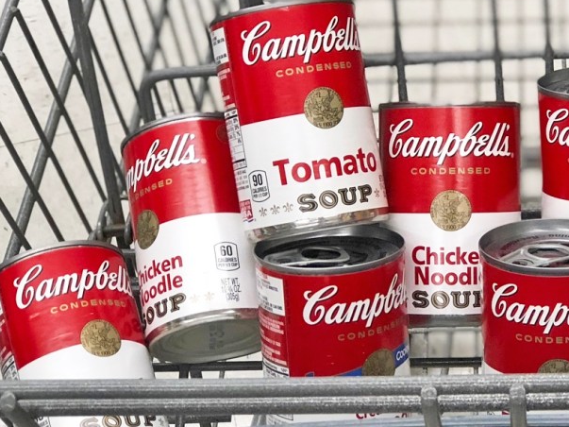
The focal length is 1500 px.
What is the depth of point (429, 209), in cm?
67.1
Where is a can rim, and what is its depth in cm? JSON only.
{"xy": [559, 226], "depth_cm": 66.0}
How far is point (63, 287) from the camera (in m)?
0.63
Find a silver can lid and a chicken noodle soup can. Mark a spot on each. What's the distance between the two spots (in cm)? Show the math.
Silver can lid: pixel (331, 251), depth ≈ 66.3 cm
Chicken noodle soup can: pixel (190, 242), depth ≈ 65.9 cm
Difference in the image plane ≈ 6.2 cm
Depth difference = 66.3 − 65.9 = 0.4 cm
Total distance = √(difference in the image plane² + depth difference²) = √(6.2² + 0.4²) = 6.2 cm
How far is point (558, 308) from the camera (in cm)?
59.8
